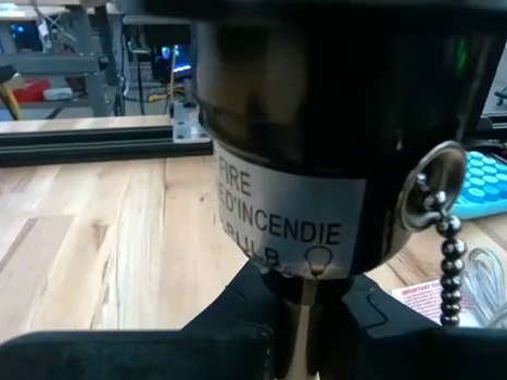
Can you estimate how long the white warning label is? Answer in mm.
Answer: 27 mm
